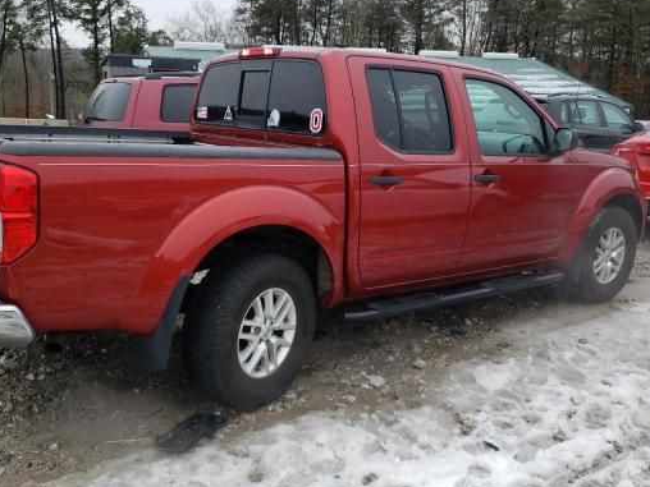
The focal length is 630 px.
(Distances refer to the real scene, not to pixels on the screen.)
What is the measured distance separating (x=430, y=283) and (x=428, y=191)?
65cm

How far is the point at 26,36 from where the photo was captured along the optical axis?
42.3 meters

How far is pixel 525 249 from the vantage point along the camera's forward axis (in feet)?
15.2

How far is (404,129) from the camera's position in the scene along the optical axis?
3753 millimetres

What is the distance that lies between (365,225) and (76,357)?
76.6 inches

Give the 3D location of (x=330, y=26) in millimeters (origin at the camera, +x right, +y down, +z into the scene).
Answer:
(422, -16148, 46022)

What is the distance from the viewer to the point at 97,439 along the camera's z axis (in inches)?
119

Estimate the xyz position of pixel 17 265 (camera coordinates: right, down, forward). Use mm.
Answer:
(-1223, 87, 2444)

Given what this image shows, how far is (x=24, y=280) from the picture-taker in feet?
8.12

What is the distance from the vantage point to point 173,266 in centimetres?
280

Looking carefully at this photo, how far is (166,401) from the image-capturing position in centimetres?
340

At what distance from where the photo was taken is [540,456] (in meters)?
3.02

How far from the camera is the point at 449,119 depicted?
4.01 m

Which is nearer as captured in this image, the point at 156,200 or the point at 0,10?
the point at 156,200

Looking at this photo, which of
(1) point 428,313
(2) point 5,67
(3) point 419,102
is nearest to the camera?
(3) point 419,102

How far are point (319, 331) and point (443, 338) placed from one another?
0.88 m

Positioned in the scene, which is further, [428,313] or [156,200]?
[428,313]

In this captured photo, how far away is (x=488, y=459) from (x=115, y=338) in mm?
2450

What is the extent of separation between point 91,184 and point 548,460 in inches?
94.6

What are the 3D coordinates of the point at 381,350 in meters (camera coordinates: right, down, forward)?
(0.38, 0.72, 4.23)

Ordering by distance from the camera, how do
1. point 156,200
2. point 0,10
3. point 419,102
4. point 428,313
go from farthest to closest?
point 0,10 > point 428,313 > point 419,102 > point 156,200

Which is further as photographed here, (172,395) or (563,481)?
(172,395)

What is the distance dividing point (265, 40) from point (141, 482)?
151 feet
